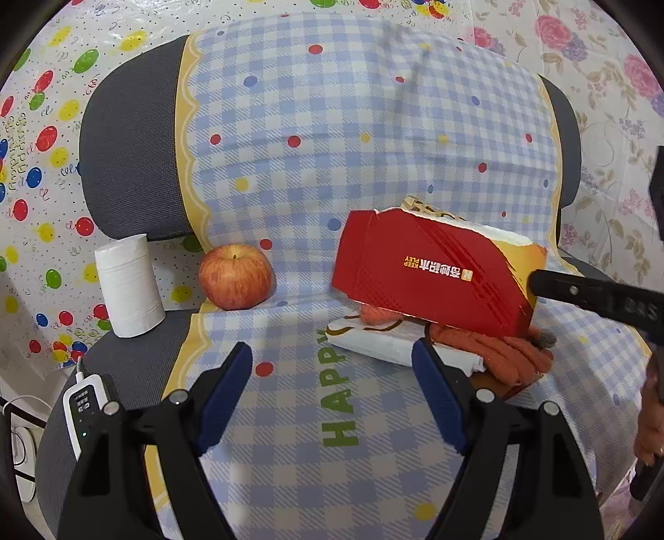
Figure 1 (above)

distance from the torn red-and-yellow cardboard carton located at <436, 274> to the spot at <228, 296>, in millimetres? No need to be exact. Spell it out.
one hundred ninety-seven millimetres
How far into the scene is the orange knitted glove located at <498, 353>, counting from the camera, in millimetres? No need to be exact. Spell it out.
one hundred forty-one millimetres
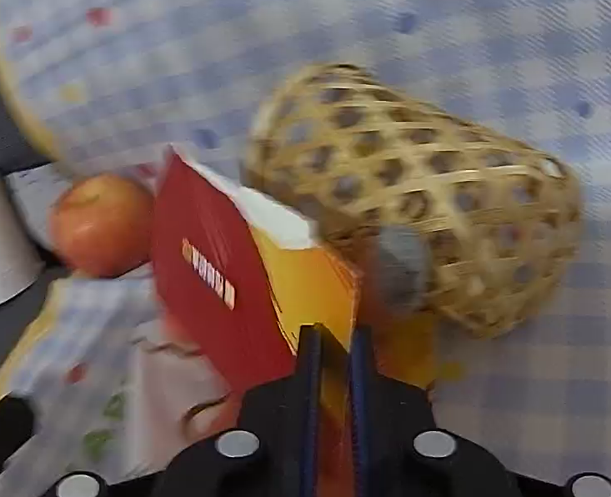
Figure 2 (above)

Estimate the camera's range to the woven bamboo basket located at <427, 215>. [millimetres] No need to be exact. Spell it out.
one hundred sixty-six millimetres
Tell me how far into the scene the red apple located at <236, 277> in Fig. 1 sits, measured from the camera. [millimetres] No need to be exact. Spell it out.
two hundred forty-four millimetres
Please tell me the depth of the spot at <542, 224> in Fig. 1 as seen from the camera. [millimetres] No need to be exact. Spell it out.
three hundred twenty-eight millimetres
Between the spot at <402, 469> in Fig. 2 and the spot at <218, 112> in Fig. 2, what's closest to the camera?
the spot at <402, 469> in Fig. 2
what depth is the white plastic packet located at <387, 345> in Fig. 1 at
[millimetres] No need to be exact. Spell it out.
one hundred eighty-two millimetres
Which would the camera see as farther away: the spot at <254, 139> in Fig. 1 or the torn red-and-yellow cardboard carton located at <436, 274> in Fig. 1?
the spot at <254, 139> in Fig. 1
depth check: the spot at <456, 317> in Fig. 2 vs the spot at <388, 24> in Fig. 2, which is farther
the spot at <388, 24> in Fig. 2
